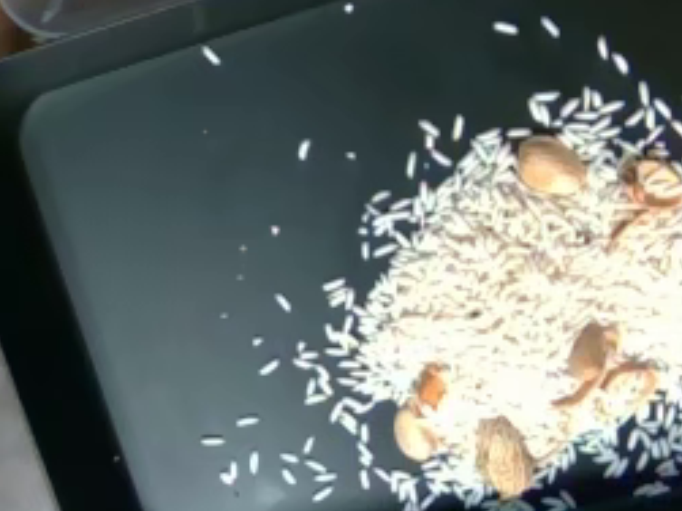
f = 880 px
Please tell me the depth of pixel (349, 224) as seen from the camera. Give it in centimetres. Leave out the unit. 25.8
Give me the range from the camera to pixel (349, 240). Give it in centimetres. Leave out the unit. 25.9
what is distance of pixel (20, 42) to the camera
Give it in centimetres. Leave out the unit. 24.4
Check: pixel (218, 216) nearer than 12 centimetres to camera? no
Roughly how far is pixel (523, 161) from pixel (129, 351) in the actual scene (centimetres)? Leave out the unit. 12.6
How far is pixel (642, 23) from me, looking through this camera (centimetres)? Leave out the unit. 25.1
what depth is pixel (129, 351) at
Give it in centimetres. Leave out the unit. 26.4
